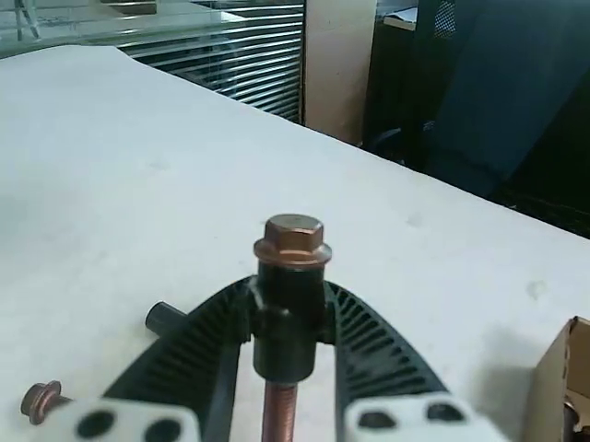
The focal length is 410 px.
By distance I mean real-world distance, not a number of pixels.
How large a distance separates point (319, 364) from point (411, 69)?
0.472 metres

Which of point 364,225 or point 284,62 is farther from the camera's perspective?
point 284,62

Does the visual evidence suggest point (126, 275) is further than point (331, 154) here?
No

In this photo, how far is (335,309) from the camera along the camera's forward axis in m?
0.114

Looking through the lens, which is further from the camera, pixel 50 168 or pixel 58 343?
pixel 50 168

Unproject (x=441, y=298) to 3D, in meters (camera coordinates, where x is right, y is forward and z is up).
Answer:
(0.097, 0.294, -0.055)

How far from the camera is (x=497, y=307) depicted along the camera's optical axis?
0.968 feet

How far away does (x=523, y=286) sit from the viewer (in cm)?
31.7

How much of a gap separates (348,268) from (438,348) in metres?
0.083

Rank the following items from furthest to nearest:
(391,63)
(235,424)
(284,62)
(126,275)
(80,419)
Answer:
(391,63), (284,62), (126,275), (235,424), (80,419)

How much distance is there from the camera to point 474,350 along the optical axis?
10.27 inches

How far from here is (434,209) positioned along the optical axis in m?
0.392

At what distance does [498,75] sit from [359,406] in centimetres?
41.8

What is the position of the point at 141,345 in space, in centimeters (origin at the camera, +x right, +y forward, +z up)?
(-9.1, 23.3, -7.0)

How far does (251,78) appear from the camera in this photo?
991mm

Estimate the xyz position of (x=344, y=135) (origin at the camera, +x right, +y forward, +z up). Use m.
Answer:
(0.132, 1.360, 0.280)

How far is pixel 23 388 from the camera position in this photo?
0.671 feet

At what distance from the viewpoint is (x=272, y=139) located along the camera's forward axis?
473 mm

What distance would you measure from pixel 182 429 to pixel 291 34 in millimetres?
1065

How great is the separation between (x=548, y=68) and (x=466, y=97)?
75 millimetres

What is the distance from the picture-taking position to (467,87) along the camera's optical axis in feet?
1.411

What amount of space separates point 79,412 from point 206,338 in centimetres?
3.1

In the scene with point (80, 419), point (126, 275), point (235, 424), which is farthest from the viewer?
point (126, 275)
